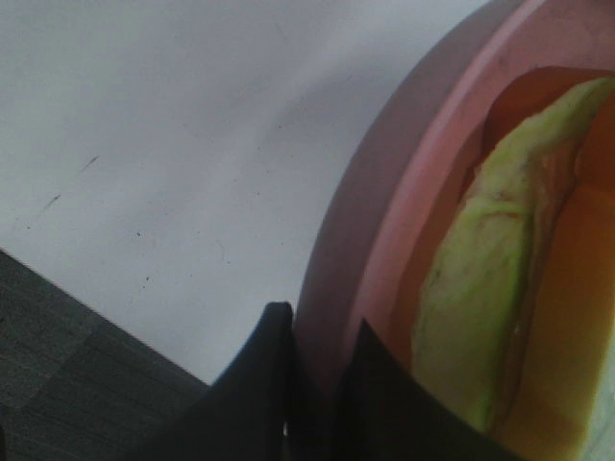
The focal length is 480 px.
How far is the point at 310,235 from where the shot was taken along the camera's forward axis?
0.990 ft

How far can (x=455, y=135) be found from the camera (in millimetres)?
128

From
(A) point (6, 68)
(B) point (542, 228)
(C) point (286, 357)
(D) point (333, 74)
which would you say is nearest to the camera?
(C) point (286, 357)

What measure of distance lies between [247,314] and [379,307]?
0.591ft

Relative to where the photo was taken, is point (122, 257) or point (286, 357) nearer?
point (286, 357)

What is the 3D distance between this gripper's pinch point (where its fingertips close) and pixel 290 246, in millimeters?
177

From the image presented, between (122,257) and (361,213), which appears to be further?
(122,257)

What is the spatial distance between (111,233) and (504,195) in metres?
0.186

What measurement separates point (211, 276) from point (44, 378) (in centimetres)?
101.4

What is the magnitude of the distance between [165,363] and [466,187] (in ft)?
0.722

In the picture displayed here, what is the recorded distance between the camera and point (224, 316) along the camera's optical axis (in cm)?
28.6

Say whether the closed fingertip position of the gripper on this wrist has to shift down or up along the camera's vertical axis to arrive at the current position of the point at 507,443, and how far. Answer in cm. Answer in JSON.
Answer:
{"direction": "down", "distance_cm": 3.1}

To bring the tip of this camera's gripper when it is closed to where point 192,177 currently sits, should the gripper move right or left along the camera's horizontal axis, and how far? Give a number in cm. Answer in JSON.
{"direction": "left", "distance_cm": 6.0}

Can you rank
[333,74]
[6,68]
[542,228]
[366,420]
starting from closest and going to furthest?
[366,420], [542,228], [6,68], [333,74]

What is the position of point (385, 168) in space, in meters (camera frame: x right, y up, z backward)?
(0.014, 0.008, -0.088)

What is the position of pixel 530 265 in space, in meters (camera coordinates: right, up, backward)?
(0.058, -0.014, -0.126)

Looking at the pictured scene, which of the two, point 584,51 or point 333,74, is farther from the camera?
point 333,74

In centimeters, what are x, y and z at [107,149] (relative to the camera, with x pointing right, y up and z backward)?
(-9.4, 3.0, -22.7)

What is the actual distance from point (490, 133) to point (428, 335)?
0.184 ft

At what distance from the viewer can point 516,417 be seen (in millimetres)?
128

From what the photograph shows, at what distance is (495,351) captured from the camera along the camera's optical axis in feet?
0.431

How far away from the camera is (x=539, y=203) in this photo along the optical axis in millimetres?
123

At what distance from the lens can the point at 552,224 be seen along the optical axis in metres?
0.122

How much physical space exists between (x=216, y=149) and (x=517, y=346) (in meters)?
0.177

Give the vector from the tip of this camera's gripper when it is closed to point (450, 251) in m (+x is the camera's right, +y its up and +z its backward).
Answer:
(0.037, 0.021, -0.007)

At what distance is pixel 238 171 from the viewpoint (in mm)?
264

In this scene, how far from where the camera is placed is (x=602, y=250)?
11.3 cm
